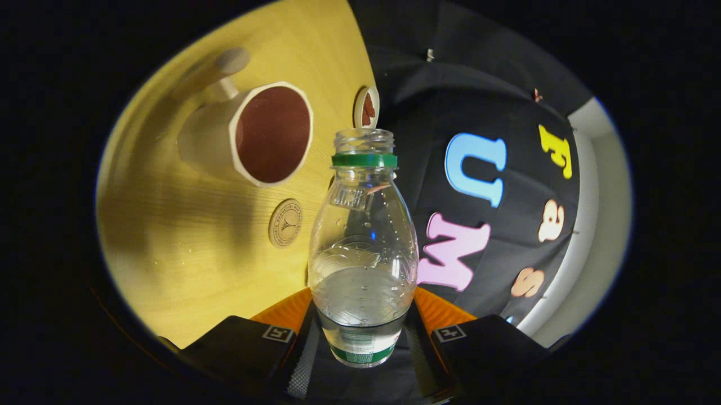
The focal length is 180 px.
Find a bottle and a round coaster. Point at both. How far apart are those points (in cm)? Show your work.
Bottle: at (364, 241), depth ≈ 8.5 cm
Round coaster: at (281, 235), depth ≈ 31.8 cm
Difference across the image ≈ 16.0 cm
Depth difference = 31.8 − 8.5 = 23.3 cm
Distance = √(difference across the image² + depth difference²) = √(16.0² + 23.3²) = 28.3 cm
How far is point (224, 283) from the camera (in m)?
0.185
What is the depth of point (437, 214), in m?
0.664
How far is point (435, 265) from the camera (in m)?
0.662
